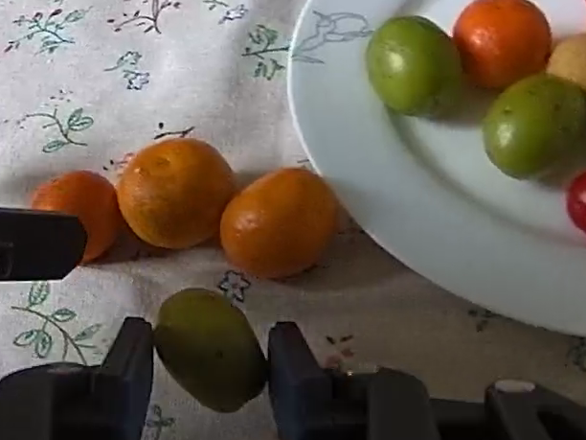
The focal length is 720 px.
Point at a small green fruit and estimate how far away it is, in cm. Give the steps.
Pixel: (212, 350)
Edges: (170, 296), (249, 400)
Span in pixels = √((249 − 170)² + (400 − 296)²) = 131 px
Physical span ≈ 2.7 cm
Depth = focal length × physical span / span in pixels = 720 × 2.7 / 131 = 14.8 cm
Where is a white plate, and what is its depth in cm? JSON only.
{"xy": [408, 225], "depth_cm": 18.9}
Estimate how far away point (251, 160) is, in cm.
23.6
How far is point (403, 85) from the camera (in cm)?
21.0
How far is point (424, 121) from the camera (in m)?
0.220
